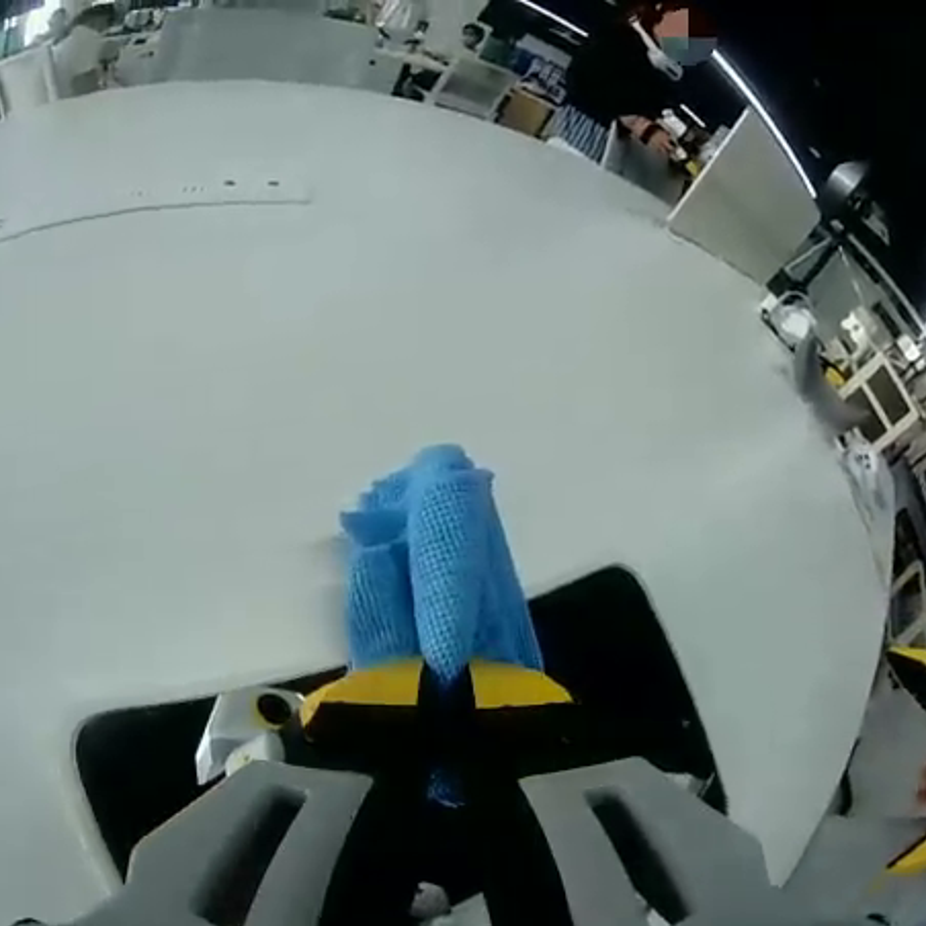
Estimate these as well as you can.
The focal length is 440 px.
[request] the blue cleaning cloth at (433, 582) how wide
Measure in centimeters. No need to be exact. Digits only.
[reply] 5
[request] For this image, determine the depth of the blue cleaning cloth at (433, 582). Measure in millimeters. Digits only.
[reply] 124
